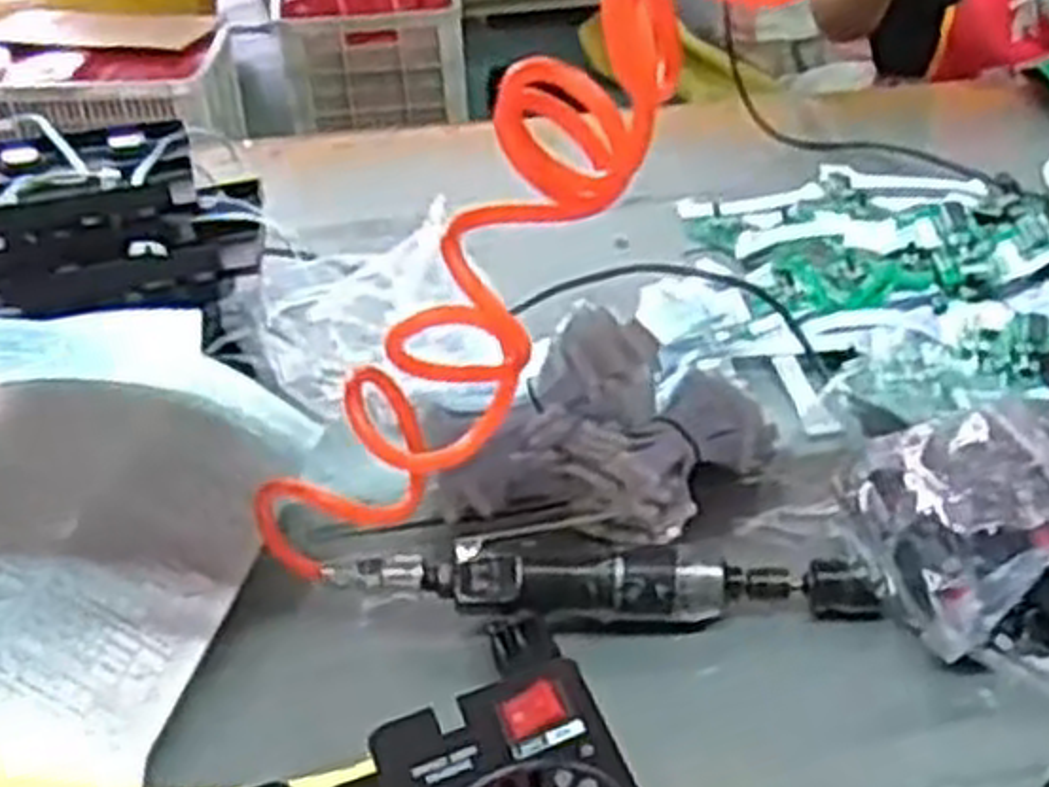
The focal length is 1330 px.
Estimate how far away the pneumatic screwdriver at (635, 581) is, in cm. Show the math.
Opposite edges: (339, 584), (872, 588)
Real size parallel to the image plane ≈ 28.0 cm
Apparent size = √((872 - 339)² + (588 - 584)²) = 533 px
Depth = focal length × real size / apparent size = 1330 × 28.0 / 533 = 69.9 cm
